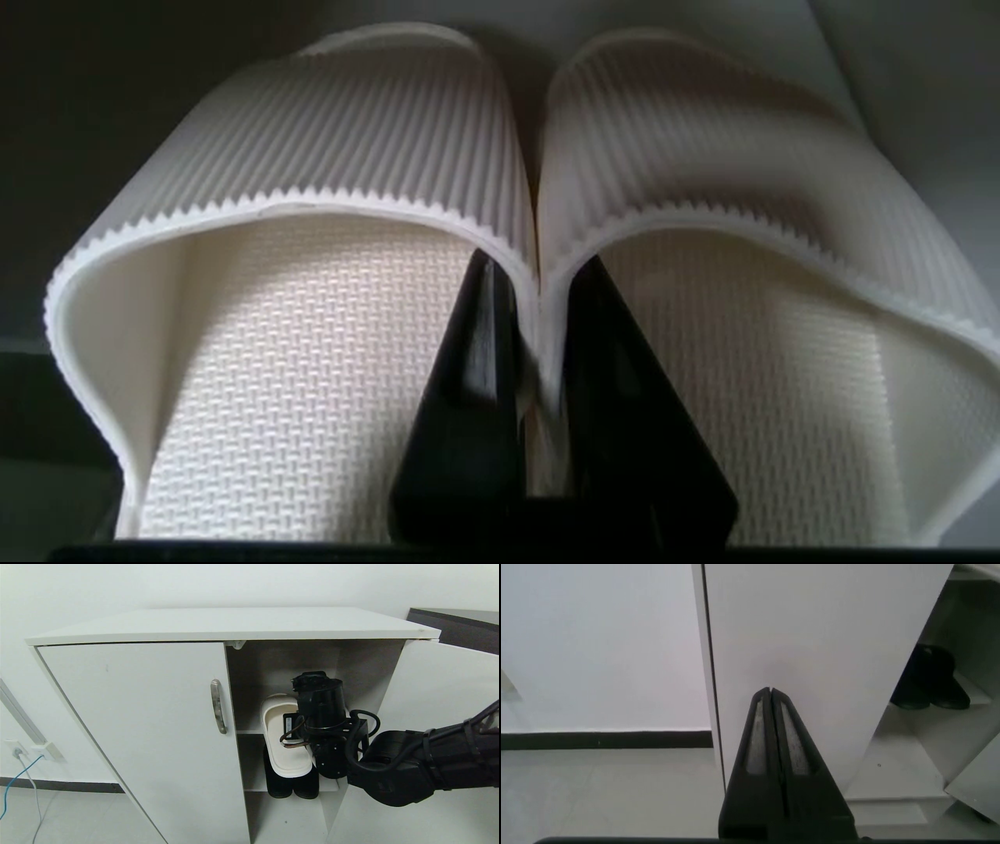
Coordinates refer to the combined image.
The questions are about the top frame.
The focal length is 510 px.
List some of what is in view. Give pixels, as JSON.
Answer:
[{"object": "white slippers", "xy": [322, 334]}]

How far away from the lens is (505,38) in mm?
284
